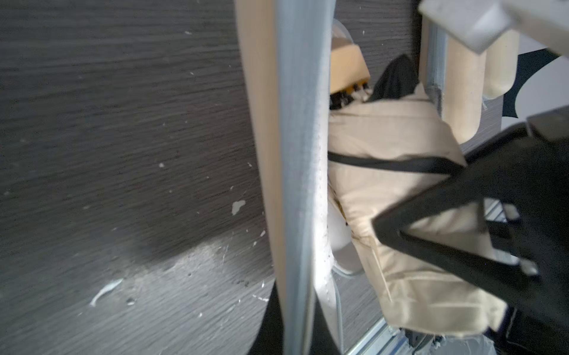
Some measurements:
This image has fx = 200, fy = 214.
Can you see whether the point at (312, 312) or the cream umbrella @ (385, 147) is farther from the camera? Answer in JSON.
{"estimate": "cream umbrella @ (385, 147)"}
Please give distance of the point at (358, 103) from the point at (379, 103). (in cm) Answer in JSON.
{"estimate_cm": 1.0}
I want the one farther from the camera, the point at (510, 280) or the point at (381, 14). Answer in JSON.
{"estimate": "point at (381, 14)"}
